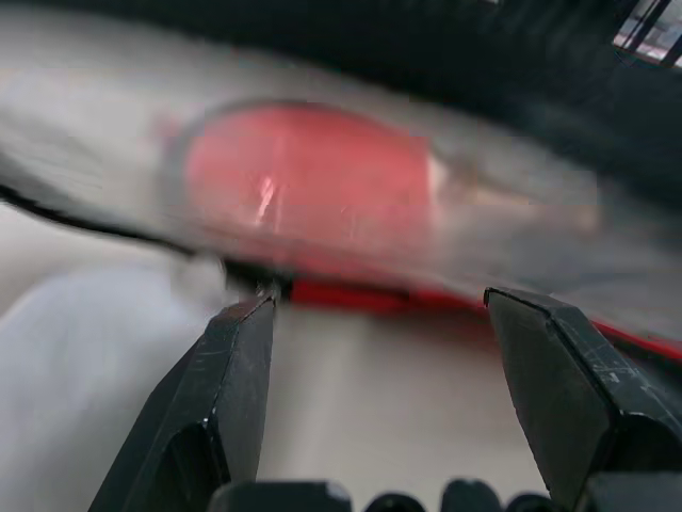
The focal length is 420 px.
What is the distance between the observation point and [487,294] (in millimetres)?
110

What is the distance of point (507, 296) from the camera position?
9.6 centimetres

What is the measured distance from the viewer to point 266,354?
0.091 metres

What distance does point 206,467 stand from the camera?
0.062m

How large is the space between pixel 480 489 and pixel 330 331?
0.129m

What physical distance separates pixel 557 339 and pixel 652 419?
0.060 ft

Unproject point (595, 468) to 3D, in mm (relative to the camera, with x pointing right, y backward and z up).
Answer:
(39, -63, -33)

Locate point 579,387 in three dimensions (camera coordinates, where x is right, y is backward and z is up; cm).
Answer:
(3.8, -6.6, -2.1)

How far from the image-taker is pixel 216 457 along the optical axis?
6.1 centimetres

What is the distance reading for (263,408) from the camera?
8.5cm

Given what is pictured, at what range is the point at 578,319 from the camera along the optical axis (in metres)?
0.077

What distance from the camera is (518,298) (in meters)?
0.090

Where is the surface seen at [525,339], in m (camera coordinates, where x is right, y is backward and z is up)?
(0.038, -0.084, -0.017)

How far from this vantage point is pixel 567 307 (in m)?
0.081
